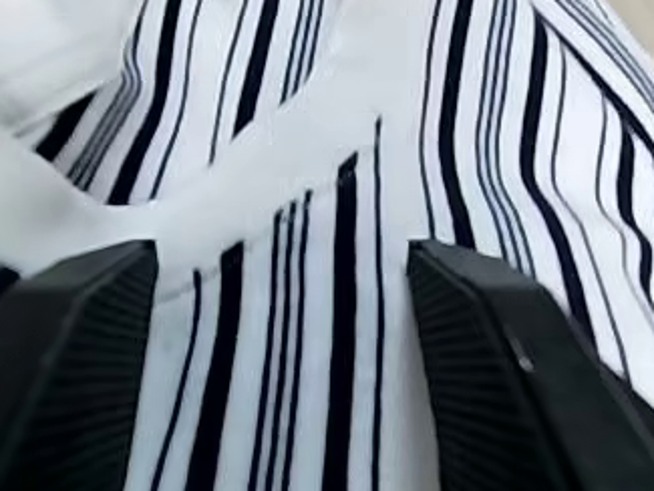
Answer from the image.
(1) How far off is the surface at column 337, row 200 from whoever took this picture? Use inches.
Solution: 5.1 inches
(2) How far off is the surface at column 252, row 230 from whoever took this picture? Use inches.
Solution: 4.7 inches
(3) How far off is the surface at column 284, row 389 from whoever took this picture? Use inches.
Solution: 4.1 inches
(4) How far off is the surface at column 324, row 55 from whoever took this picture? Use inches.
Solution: 6.0 inches
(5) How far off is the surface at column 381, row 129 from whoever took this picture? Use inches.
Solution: 5.9 inches
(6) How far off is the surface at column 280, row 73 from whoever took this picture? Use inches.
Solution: 5.7 inches
